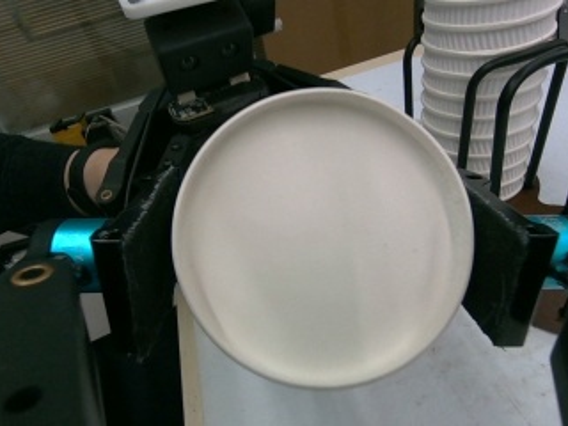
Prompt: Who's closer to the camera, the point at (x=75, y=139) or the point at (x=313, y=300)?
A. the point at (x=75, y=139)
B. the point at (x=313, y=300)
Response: B.

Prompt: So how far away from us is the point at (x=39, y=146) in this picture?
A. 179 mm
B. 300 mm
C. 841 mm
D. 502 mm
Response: B.

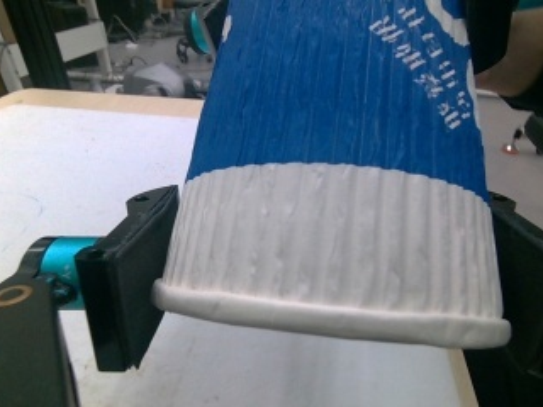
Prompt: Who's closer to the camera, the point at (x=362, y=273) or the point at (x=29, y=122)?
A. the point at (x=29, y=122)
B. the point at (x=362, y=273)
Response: B.

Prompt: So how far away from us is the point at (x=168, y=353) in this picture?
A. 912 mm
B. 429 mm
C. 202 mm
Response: C.

